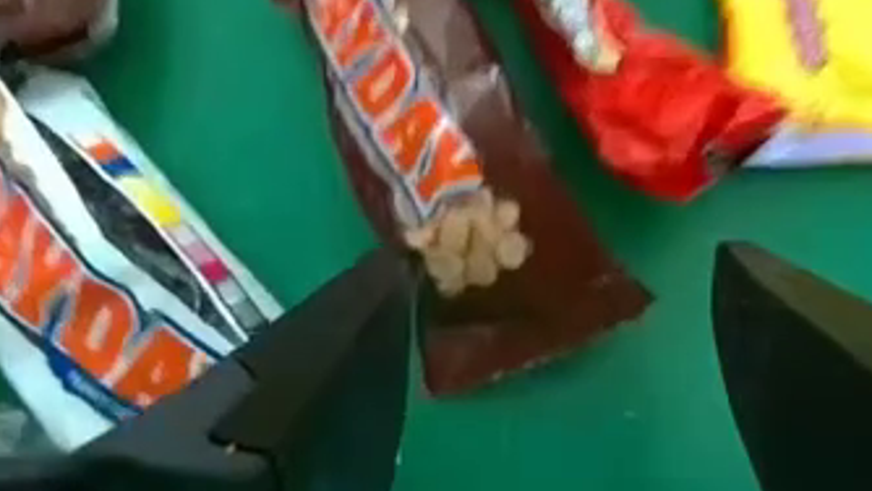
- The gripper tips — how far from the brown bar at (439, 142)?
- 3 centimeters in a straight line.
